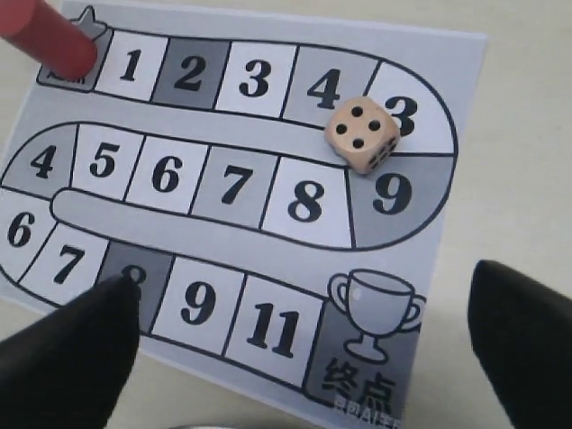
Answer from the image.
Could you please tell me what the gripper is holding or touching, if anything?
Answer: The gripper doesn't appear to be holding anything.
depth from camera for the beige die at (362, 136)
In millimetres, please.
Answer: 215mm.
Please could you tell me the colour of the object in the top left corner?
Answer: The object in the top left corner is red.
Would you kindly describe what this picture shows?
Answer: The picture shows a winding path of numbered grey and white spaces on a printed game sheet, with a die on it, a cylindrical piece in the top left corner and blurry dark gripper fingers at the sides.
